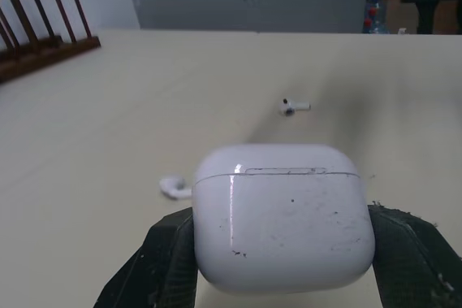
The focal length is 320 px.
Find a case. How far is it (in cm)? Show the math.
Pixel: (280, 218)
Edge pixels: (194, 222), (368, 213)
Span in pixels = √((368 - 194)² + (222 - 213)²) = 174 px
Real span ≈ 4.7 cm
Depth = focal length · real span / span in pixels = 320 · 4.7 / 174 = 8.6 cm
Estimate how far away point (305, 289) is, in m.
0.08
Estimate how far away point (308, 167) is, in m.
0.09
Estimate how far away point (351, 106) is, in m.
0.27
